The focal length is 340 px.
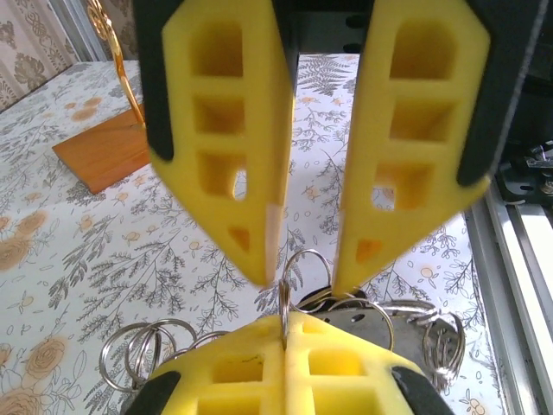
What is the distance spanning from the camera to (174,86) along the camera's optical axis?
65 millimetres

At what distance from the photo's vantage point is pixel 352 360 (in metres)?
0.071

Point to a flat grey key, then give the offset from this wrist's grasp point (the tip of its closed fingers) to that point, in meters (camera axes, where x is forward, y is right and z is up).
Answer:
(397, 327), offset (0.113, 0.071, -0.039)

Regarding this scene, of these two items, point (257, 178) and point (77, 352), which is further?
point (77, 352)

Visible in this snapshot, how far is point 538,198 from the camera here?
298 millimetres

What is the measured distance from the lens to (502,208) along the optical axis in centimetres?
30.4

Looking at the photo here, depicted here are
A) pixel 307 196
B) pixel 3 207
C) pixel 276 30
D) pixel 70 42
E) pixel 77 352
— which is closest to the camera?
pixel 276 30

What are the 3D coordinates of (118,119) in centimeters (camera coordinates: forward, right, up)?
(46.8, -22.5, 12.4)

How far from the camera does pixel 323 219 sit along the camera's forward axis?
31.8 cm

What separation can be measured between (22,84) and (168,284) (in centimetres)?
59.1

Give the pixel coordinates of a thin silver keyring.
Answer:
[283,298]

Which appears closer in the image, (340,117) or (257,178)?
(257,178)

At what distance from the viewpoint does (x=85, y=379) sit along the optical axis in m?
0.236

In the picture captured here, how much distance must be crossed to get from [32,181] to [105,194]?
0.118 metres

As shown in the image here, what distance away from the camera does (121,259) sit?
311 millimetres

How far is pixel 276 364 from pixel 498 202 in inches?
12.58

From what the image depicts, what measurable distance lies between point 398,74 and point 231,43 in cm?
3.4

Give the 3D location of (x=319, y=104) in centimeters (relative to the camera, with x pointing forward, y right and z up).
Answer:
(47.0, 5.6, 14.5)

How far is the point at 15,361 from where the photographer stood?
9.89 inches
